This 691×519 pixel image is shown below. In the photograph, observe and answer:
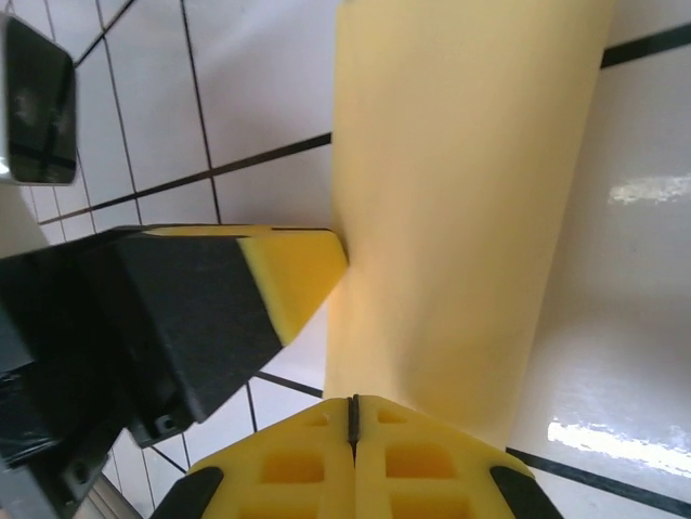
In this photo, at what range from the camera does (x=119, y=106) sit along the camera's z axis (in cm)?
26.7

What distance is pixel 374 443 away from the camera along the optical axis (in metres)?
0.07

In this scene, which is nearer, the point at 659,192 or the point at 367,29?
the point at 659,192

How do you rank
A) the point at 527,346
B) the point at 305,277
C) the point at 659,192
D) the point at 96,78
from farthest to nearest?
the point at 96,78, the point at 305,277, the point at 527,346, the point at 659,192

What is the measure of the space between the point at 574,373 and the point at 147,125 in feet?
0.80

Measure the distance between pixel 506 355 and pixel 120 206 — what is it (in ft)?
0.91

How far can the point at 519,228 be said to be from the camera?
0.11 meters

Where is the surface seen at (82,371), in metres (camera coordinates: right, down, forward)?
(-0.070, 0.030, 0.113)

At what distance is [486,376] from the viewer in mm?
123

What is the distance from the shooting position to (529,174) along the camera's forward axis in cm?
10.5

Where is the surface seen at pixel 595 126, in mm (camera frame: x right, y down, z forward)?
(55, -29, 93)

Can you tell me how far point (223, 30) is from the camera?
0.587 ft

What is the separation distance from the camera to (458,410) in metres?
0.13

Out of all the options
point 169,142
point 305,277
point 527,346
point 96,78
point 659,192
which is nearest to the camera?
point 659,192

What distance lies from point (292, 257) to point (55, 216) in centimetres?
40.6

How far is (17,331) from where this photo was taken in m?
0.09

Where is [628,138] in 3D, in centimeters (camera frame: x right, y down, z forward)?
(6.0, -2.6, 9.0)

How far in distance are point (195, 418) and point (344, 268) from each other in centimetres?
6.7

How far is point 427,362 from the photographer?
5.39 inches

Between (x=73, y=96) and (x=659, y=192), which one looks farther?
(x=73, y=96)

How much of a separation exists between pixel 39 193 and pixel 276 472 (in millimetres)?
510

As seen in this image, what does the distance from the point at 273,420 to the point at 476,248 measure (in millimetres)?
143

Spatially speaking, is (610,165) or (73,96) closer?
(610,165)
